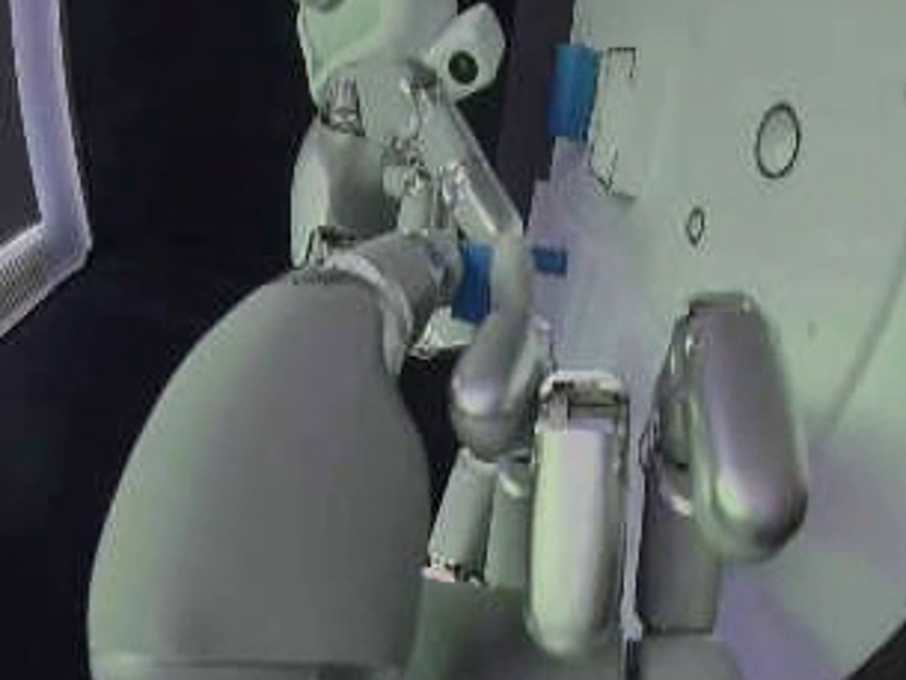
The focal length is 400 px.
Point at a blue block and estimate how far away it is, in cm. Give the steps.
Location: (574, 75)
Edge pixels: (566, 139), (580, 45)
Size in pixels = sqrt((580 - 566)^2 + (139 - 45)^2) = 95 px
Real size: about 5.8 cm
Distance = focal length * real size / size in pixels = 400 * 5.8 / 95 = 24.4 cm
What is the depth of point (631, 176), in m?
0.199
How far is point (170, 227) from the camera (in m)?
1.169
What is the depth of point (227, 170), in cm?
104.2
